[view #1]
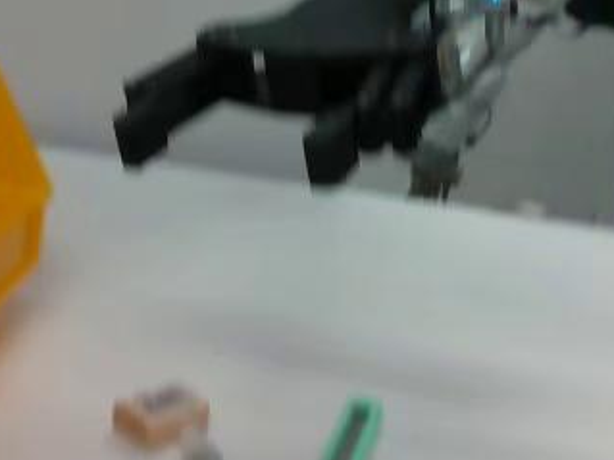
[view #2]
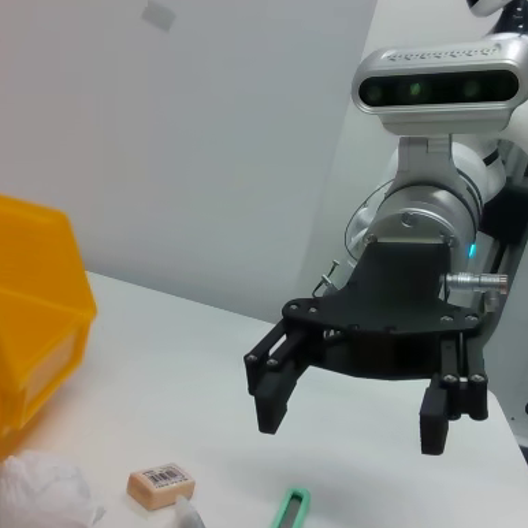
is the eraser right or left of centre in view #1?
Left.
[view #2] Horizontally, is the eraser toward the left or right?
Left.
